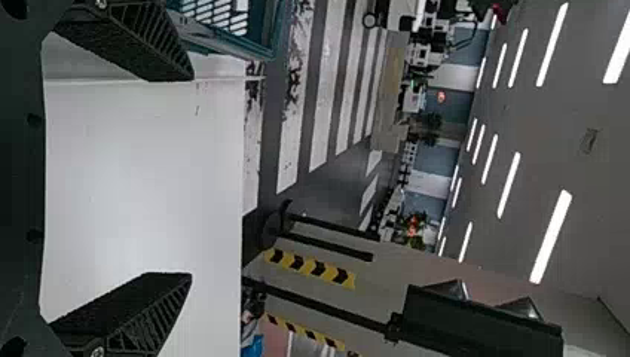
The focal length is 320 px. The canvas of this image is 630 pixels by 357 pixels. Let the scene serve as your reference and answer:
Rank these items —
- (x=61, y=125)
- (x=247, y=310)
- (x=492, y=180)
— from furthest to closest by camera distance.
(x=492, y=180)
(x=247, y=310)
(x=61, y=125)

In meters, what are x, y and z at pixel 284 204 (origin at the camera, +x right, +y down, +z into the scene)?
(-0.281, 0.254, 2.969)

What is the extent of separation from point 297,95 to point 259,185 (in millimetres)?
853

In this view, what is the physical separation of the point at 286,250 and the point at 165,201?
2394mm

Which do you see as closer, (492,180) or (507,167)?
(507,167)

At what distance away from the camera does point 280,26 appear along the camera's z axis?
38.1cm

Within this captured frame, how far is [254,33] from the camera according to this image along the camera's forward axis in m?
0.386

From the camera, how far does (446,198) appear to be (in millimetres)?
14949

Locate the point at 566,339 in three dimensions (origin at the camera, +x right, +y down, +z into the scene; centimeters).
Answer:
(166.8, 108.1, 211.7)

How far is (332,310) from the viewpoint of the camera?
1.730m

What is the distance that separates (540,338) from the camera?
150.3 centimetres

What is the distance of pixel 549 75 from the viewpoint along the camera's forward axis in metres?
5.029

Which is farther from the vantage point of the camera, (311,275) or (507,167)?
(507,167)

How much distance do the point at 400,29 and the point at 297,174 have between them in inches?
93.61

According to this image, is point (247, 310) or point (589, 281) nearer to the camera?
point (247, 310)

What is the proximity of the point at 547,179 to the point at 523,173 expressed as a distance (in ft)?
3.597

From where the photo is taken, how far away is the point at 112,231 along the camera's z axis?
41.2 cm

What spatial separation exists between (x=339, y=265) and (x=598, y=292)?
84.94 inches

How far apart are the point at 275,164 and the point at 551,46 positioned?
5199 mm

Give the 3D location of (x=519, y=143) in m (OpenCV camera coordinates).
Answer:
(3.706, -0.607, 5.809)

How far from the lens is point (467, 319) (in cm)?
160.1

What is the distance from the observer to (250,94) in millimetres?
2030

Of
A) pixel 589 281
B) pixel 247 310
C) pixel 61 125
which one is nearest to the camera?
pixel 61 125
